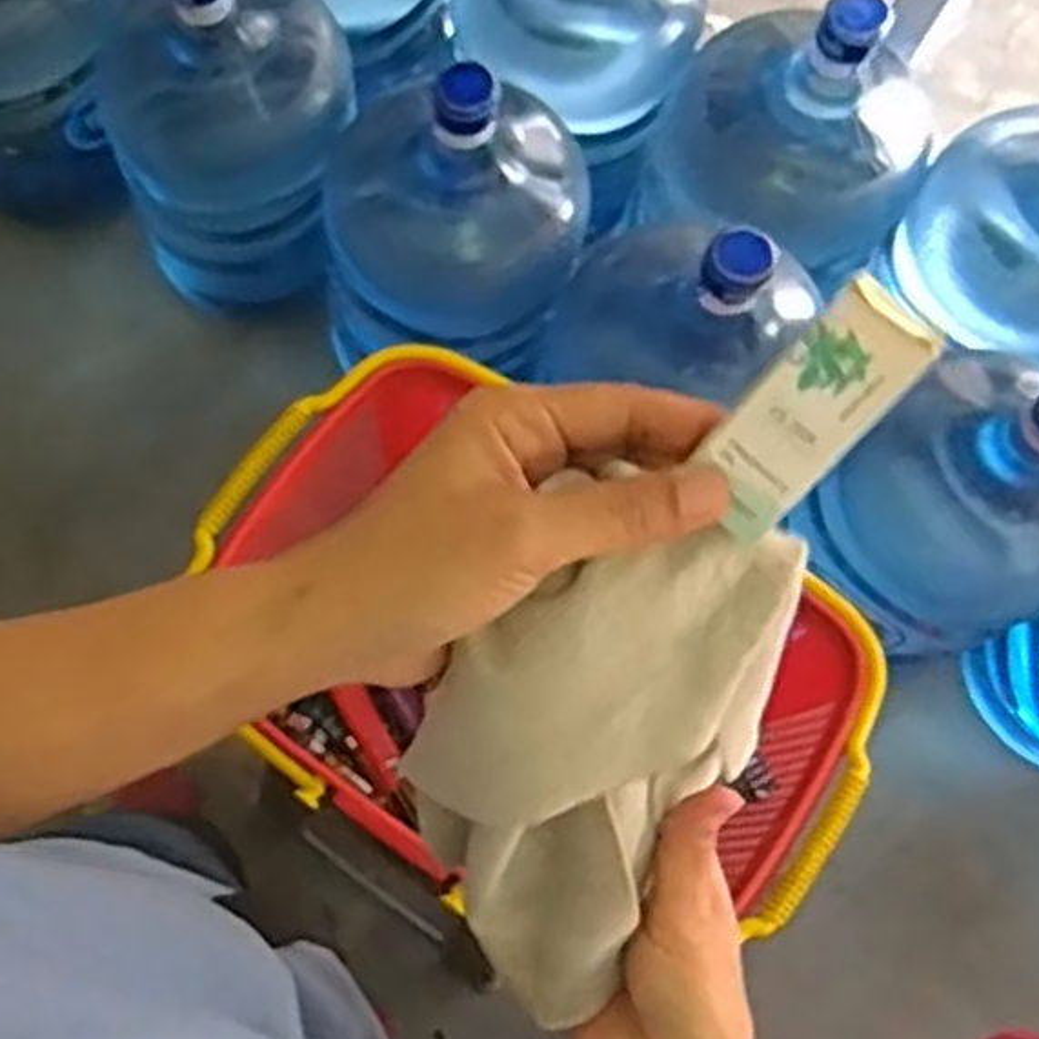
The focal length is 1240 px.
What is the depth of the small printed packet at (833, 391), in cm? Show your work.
Edges: (920, 322), (723, 527)
Real size ≈ 7.5 cm
Size in pixels = sqrt((920 - 723)^2 + (527 - 322)^2) = 284 px
Depth = focal length * real size / size in pixels = 1240 * 7.5 / 284 = 32.7 cm
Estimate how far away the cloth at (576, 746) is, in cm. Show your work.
Edges: (796, 539), (524, 1008)
Real size ≈ 18.1 cm
Size in pixels = sqrt((796 - 524)^2 + (1008 - 539)^2) = 542 px
Depth = focal length * real size / size in pixels = 1240 * 18.1 / 542 = 41.4 cm
